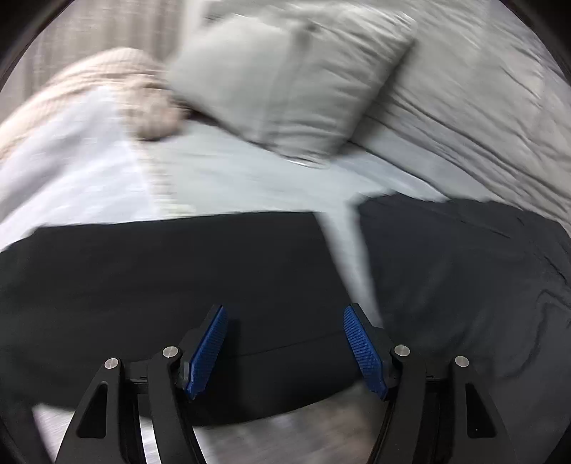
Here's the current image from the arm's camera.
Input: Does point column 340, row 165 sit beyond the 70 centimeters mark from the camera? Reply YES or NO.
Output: NO
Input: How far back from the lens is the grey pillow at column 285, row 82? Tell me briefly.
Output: 28.3 centimeters, roughly.
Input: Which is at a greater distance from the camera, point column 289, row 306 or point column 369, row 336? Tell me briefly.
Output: Probably point column 289, row 306.
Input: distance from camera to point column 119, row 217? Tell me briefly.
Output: Depth: 20.9 centimeters.
